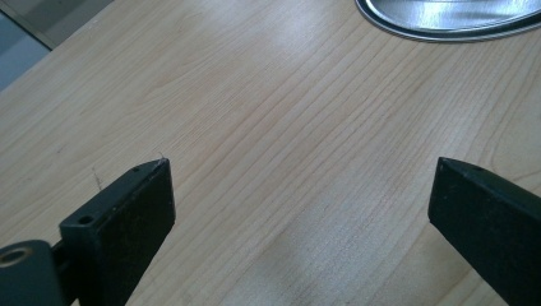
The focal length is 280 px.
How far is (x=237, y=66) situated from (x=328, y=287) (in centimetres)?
17.1

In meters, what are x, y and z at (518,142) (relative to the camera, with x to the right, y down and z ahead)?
(0.118, -0.005, 0.131)

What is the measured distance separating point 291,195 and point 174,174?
0.284 feet

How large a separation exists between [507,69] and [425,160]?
7.0cm

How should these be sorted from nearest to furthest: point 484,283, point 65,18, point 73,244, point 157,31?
point 73,244, point 484,283, point 157,31, point 65,18

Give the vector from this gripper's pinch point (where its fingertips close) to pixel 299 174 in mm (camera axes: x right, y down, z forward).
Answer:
(7, 5, 48)

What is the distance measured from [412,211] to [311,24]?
0.159 metres

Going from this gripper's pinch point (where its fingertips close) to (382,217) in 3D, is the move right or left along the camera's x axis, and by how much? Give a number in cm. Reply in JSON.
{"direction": "right", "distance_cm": 4.5}

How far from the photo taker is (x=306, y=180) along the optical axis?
158 mm

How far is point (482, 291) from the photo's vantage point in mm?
111

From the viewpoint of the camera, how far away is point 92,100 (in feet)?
0.898

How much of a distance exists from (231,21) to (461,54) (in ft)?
0.619

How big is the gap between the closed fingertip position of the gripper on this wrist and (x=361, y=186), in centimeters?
5.2

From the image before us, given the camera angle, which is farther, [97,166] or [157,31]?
[157,31]

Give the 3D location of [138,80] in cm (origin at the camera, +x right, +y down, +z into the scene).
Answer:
(-12.6, -6.9, 26.2)

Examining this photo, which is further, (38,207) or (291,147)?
(38,207)

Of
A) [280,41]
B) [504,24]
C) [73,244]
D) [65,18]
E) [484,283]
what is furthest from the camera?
[65,18]

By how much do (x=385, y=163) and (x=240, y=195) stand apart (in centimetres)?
8.5

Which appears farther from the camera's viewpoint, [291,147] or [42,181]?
[42,181]

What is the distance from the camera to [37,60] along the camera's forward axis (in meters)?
1.085

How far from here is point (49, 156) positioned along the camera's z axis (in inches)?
9.91

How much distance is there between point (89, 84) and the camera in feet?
0.954

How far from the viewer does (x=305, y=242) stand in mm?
143

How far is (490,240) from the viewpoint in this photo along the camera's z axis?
7.1cm

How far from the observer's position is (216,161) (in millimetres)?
185

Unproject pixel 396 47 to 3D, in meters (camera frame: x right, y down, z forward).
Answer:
(0.082, -0.069, 0.181)

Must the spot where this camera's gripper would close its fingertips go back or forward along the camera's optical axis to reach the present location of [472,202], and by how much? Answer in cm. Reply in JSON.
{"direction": "back", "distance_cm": 3.8}
